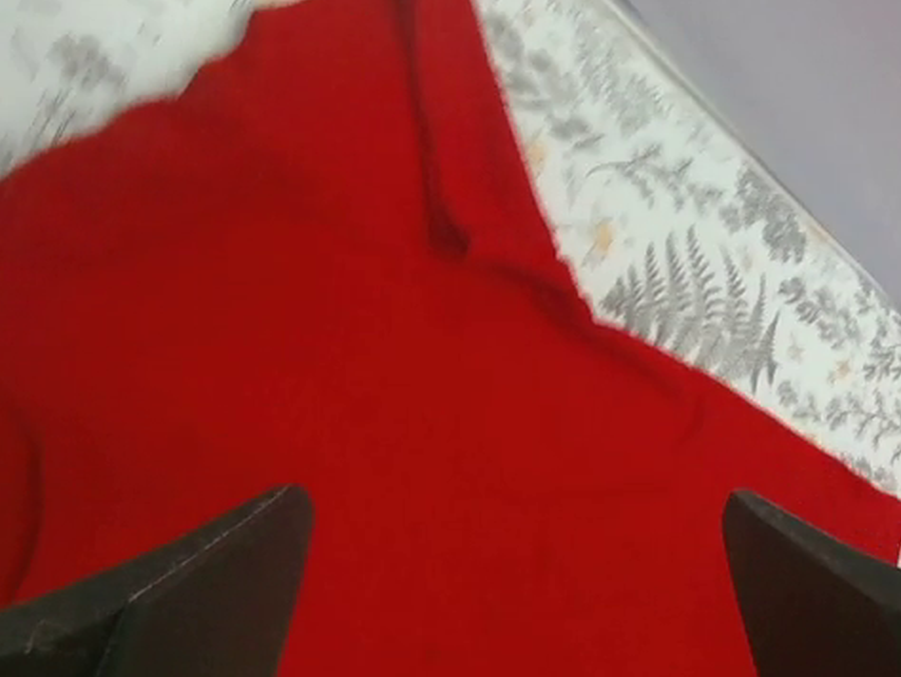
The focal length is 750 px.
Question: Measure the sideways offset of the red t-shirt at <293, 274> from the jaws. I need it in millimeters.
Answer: Estimate: 88 millimeters left.

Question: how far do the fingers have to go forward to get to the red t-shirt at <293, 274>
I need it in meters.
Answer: 0.148 meters forward.

